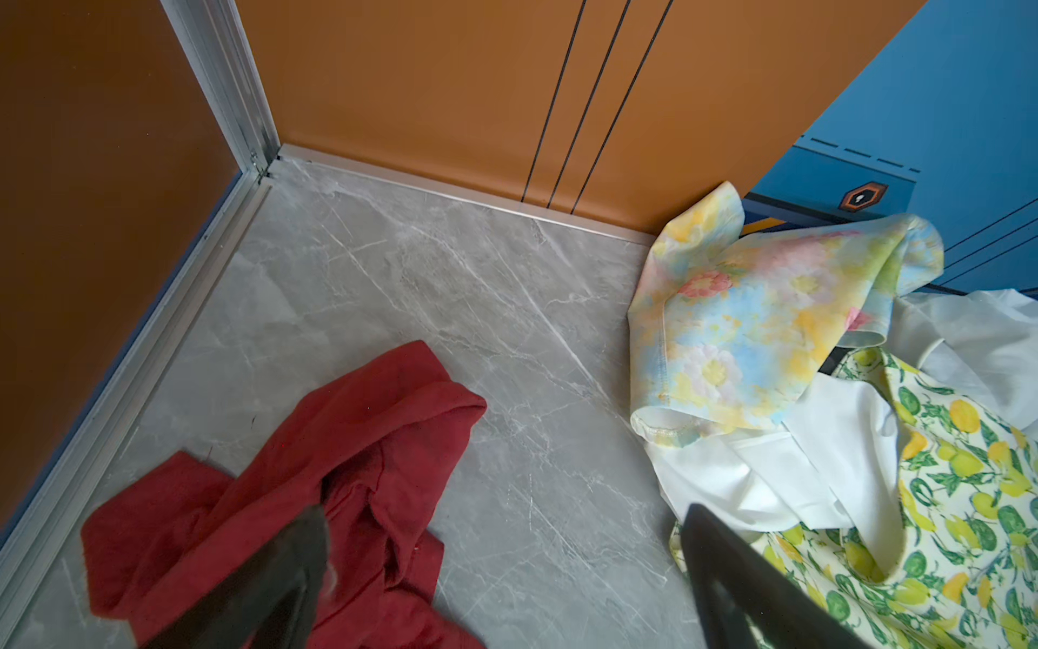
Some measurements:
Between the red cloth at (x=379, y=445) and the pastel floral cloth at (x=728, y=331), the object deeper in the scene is the pastel floral cloth.
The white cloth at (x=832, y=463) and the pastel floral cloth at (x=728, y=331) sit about 12.4 cm from each other.
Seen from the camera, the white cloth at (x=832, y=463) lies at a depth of 29.7 cm.
